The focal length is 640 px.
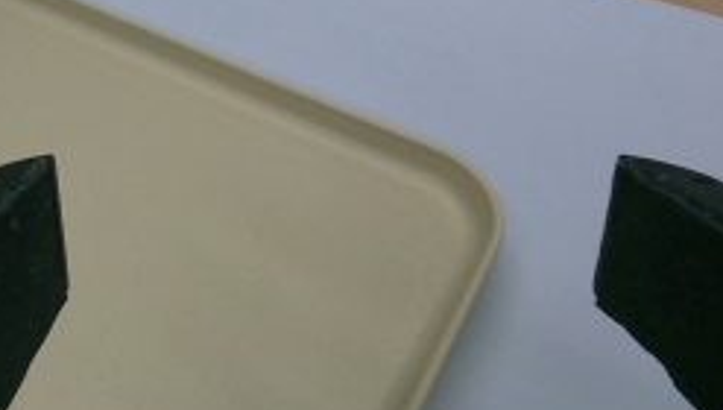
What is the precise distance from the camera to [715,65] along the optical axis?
32.0 centimetres

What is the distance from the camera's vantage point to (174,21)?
29.1cm

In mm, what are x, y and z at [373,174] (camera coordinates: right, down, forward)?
(4, -11, 231)

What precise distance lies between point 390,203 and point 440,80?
0.09 meters

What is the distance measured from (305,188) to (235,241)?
0.110 ft

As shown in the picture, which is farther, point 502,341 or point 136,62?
point 136,62

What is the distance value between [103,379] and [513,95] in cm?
20.1

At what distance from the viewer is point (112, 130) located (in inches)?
8.97

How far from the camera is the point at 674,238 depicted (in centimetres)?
8.8

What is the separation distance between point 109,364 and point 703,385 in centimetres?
13.5

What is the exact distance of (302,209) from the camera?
21.4 centimetres

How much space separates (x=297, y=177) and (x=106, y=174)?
0.07 metres

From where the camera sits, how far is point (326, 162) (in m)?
0.23

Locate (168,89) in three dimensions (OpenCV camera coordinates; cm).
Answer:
(-7.9, -4.7, 25.0)

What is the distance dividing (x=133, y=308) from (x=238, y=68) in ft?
0.37

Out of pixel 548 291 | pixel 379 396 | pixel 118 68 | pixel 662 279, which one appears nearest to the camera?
pixel 662 279

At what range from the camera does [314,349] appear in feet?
0.58

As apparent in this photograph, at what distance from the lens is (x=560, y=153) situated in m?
0.26

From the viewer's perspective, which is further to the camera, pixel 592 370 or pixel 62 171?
pixel 62 171

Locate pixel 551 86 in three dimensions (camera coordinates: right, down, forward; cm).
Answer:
(8.3, -5.3, 29.0)

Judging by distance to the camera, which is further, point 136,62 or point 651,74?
point 651,74

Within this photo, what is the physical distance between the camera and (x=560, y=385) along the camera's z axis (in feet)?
0.60

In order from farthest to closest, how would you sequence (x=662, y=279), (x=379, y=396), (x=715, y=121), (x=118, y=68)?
(x=715, y=121) → (x=118, y=68) → (x=379, y=396) → (x=662, y=279)
